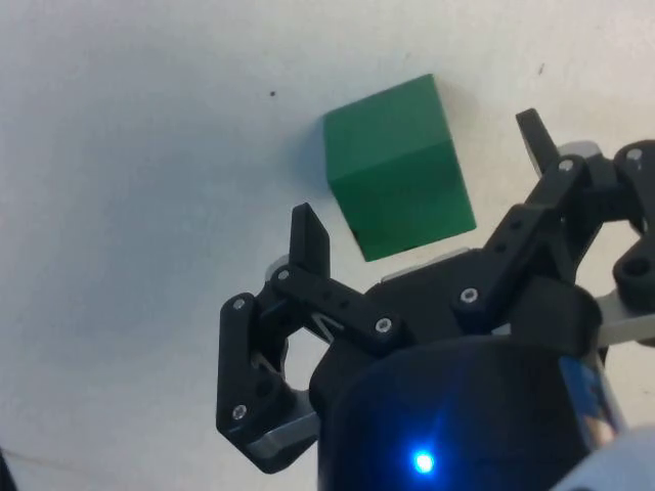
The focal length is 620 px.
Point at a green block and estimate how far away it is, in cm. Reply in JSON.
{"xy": [397, 167], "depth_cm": 23.2}
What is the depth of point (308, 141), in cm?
28.5
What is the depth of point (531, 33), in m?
0.254
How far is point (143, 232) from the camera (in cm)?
31.8
